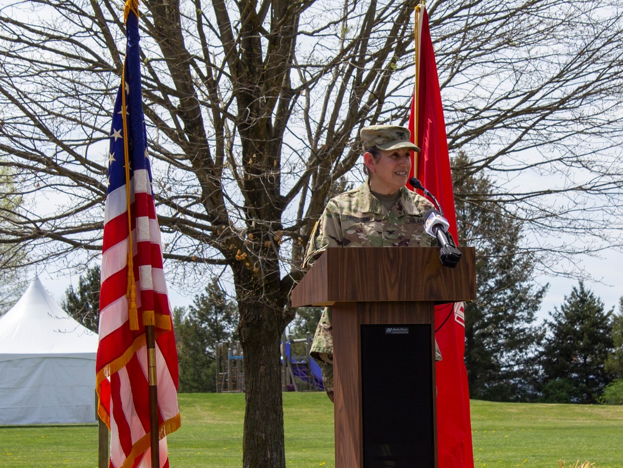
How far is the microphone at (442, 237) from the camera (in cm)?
545.7
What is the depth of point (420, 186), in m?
6.92
